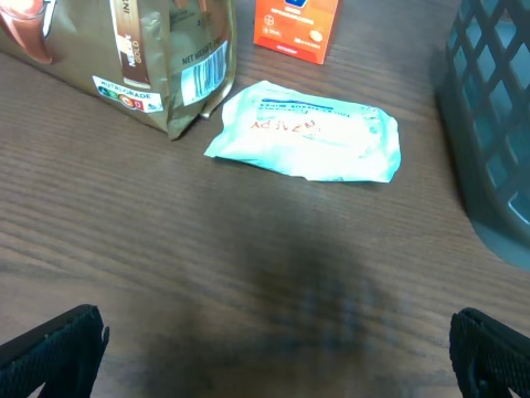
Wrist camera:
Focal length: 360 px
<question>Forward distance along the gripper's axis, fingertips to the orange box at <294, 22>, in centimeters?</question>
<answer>Looks like 26.6 cm.</answer>
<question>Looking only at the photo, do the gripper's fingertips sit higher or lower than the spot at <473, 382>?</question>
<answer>In the photo, the gripper's fingertips appear higher than the spot at <473, 382>.</answer>
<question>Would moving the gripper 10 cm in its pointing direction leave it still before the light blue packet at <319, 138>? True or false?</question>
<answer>true</answer>
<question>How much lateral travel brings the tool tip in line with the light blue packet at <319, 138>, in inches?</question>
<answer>It's 1.1 in right.</answer>
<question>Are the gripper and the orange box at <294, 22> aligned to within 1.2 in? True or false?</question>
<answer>false</answer>
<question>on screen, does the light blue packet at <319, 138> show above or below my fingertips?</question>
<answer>In the picture, the light blue packet at <319, 138> is above the fingertips.</answer>
